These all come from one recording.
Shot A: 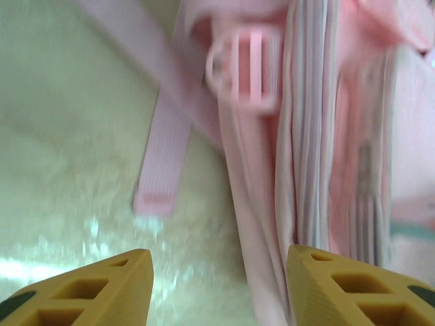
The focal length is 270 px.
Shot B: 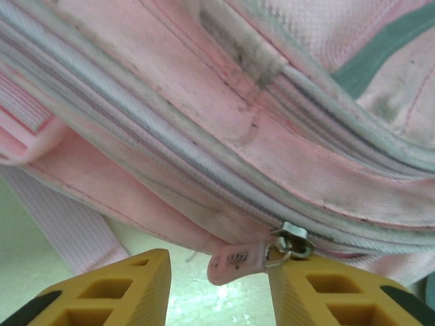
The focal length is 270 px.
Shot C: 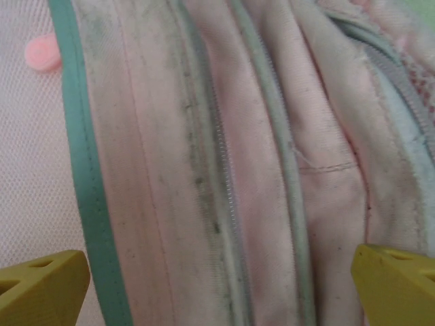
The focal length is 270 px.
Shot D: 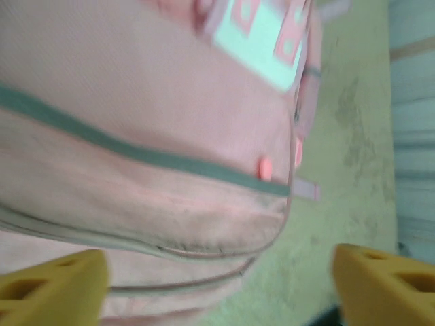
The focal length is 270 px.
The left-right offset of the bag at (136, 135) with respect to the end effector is 0.049 m left.
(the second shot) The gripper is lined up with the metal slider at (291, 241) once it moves 0.022 m right and 0.016 m up.
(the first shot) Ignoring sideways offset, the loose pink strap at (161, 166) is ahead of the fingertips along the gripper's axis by 0.075 m.
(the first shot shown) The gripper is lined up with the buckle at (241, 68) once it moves 0.011 m right and 0.057 m up.
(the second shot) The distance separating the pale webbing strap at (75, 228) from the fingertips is 0.081 m.
